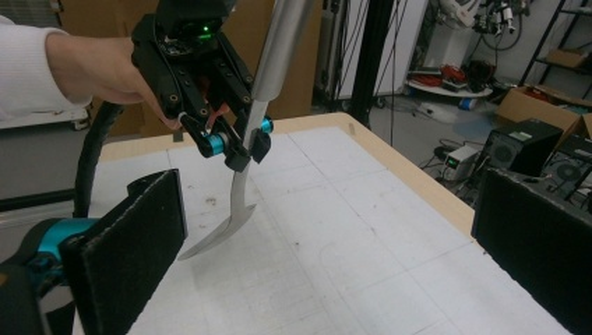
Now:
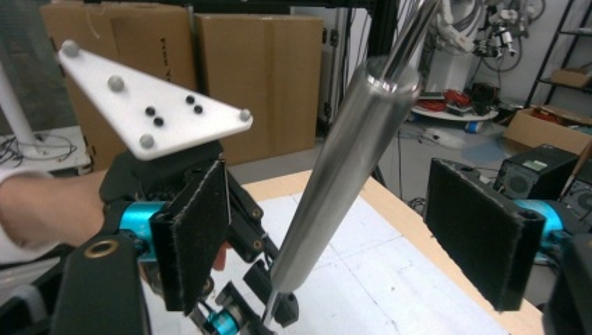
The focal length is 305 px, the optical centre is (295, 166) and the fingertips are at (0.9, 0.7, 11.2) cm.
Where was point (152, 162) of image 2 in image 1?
[174, 3]
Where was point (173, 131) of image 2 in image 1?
out of view
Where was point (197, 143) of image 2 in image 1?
out of view
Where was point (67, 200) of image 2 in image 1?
[102, 48]
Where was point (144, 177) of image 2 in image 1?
[166, 21]
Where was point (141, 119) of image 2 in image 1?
out of view
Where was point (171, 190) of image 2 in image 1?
[185, 43]
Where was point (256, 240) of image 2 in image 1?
[245, 96]
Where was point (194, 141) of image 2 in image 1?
out of view
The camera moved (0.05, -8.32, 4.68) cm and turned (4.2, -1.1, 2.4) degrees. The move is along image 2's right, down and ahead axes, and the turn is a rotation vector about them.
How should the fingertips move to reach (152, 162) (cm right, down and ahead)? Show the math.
Match in image 1: (174, 3)
Lens distortion: small
With the camera's turn undone = (174, 3) rotated by (-4.2, 1.1, -2.4) degrees = (179, 37)
Shift in y = 37 - 162 = -125 px
Pixels from centre = 37 - 166 = -129 px
Depth = (focal length · move down - pixels from centre · move ahead) / shift = (305 · (-8.32) - (-129) · 4.68) / (-125) = (-2537.6 - (-603.72)) / (-125) = -1933.88 / (-125) = 15.5 cm
Right of the camera = (x - centre x) · depth / focal length = (152 - 295) · 15.5 / 305 = -7.3 cm
Down from the camera = (y - centre y) · depth / focal length = (162 - 166) · 15.5 / 305 = -0.2 cm
Offset = (right, down, depth) - fingertips = (-7.3, -0.2, 15.5) - (0.9, 0.7, 11.2) = (-8.2, -0.9, 4.3) cm
Between the fingers? no
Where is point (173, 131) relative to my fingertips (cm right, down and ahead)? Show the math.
Match in image 1: out of view, so can't triangulate
Depth ≈ 13.8 cm
Right of the camera = (x - centre x) · depth / focal length = (173 - 295) · 13.8 / 305 = -5.5 cm
Down from the camera = (y - centre y) · depth / focal length = (131 - 166) · 13.8 / 305 = -1.6 cm
Offset = (right, down, depth) - fingertips = (-5.5, -1.6, 13.8) - (0.9, 0.7, 11.2) = (-6.4, -2.3, 2.6) cm
Between the fingers? no
